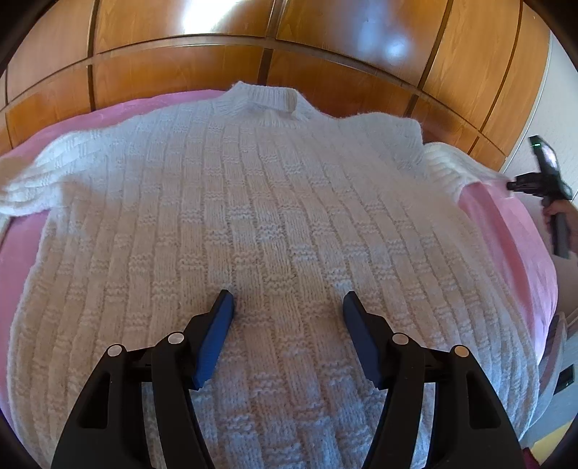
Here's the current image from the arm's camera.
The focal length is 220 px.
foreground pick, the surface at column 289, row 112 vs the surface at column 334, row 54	the surface at column 289, row 112
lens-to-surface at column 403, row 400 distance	4.7 centimeters
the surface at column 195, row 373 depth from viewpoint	6.3 centimeters
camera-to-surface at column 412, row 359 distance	6.3 centimeters
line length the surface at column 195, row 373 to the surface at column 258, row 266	7.3 centimeters
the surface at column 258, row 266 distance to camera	12.7 centimeters
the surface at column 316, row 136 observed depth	24.3 centimeters
